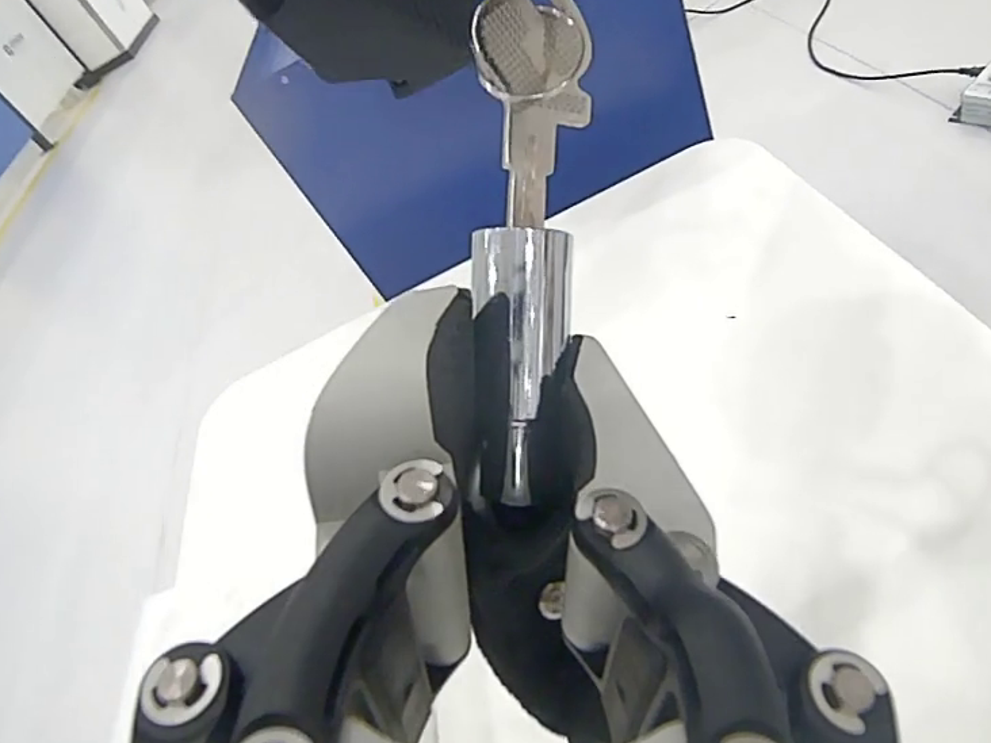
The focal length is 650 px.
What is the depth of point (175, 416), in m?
1.783
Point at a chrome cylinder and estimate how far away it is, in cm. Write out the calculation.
Location: (520, 263)
Opposite edges: (521, 228), (521, 505)
Span in the image = 505 - 228 = 277 px
True span ≈ 5.1 cm
Distance from the camera = focal length * true span / span in the image = 650 * 5.1 / 277 = 12.0 cm
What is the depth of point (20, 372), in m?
2.389
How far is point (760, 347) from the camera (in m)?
0.439
